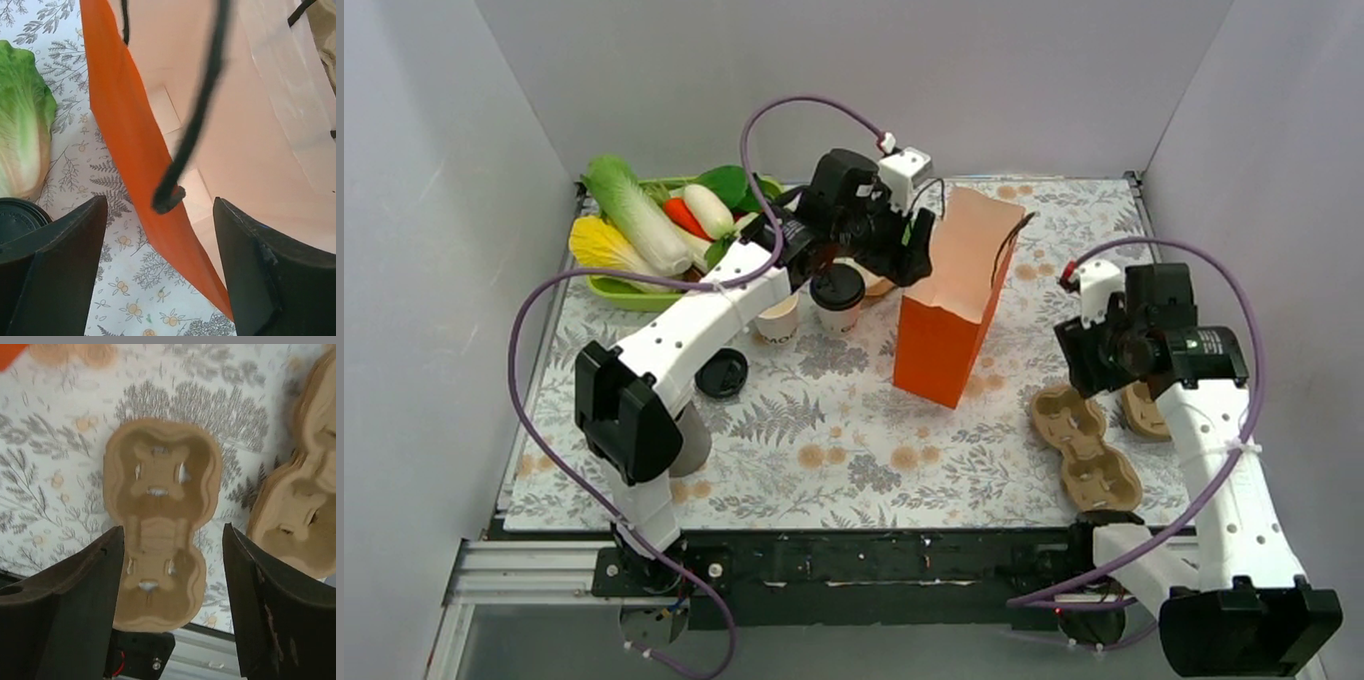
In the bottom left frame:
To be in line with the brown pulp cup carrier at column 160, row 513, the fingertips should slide 1.4 cm to the left.
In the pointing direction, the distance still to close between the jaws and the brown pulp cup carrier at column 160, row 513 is 9.7 cm.
